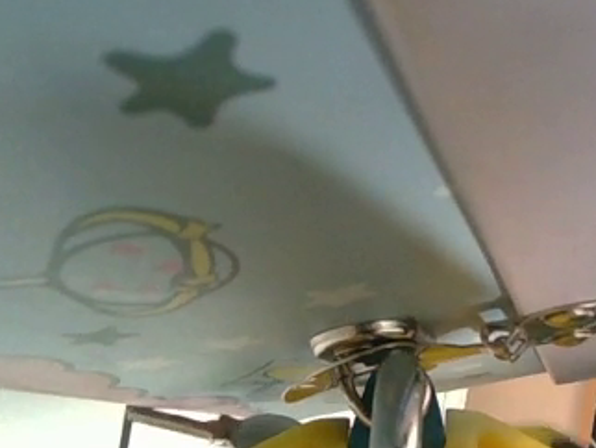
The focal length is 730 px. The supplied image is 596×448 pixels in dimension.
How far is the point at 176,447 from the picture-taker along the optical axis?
0.22 meters

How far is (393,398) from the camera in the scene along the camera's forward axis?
75mm

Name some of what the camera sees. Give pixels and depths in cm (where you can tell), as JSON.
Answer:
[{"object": "padlock", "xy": [395, 417], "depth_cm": 7.2}, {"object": "hasp", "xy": [404, 337]}]

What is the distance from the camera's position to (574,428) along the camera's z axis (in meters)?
0.66

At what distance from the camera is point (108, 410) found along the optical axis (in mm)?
192

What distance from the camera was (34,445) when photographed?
171 millimetres
